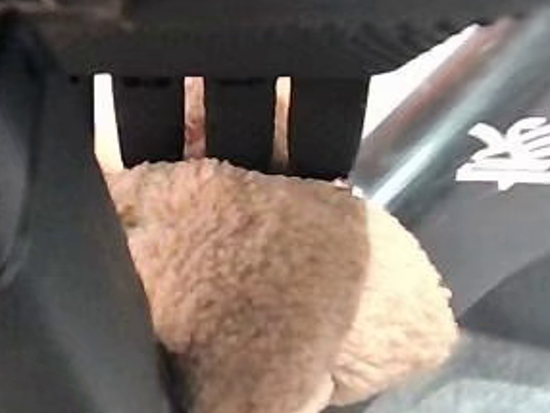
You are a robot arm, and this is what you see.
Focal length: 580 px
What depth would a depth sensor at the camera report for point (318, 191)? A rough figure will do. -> 11 cm.
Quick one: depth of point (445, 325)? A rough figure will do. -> 12 cm.
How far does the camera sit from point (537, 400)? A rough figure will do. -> 46 cm.
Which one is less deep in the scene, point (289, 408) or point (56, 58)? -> Point (56, 58).
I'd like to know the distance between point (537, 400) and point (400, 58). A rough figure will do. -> 45 cm.
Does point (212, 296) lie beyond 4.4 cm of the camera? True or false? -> True.
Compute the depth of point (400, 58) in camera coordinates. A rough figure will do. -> 8 cm.
